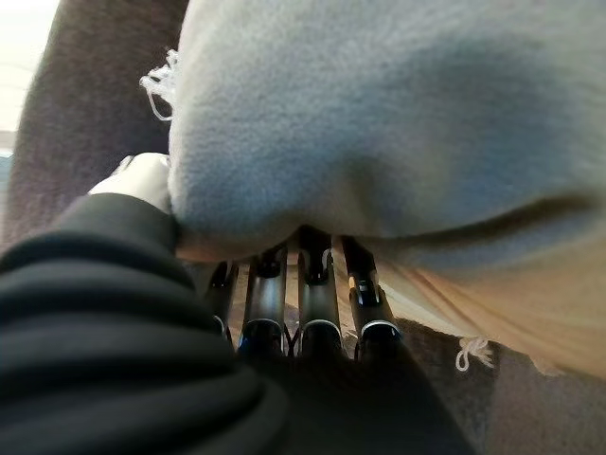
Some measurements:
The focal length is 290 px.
Say whether the spot at pixel (360,143) is located less than 4.7 cm from the camera that shot this. (Y/N)
N
If you stretched a string from the spot at pixel (360,143) straight to the spot at pixel (243,58), how long would it be? (Unit: centimetres)
~3.7 cm
How far into the scene is the spot at pixel (243,58), counting from the camera? (Unit: centimetres)
Maybe 7.7 cm.
So how far away from us is the spot at pixel (565,86) in this picture? (Unit: centimetres)
The camera is 5.8 cm from the spot at pixel (565,86).
Judging from the image, how far is the spot at pixel (306,73) from the spot at pixel (214,238)? (Unit: centimetres)
Roughly 5.0 cm in a straight line.
Depth to the spot at pixel (214,238), please. (Unit: centimetres)
8.5 cm from the camera.
Measure how far the spot at pixel (228,215) and the spot at pixel (565,86) are from each other. (Unit: centimetres)
~7.7 cm
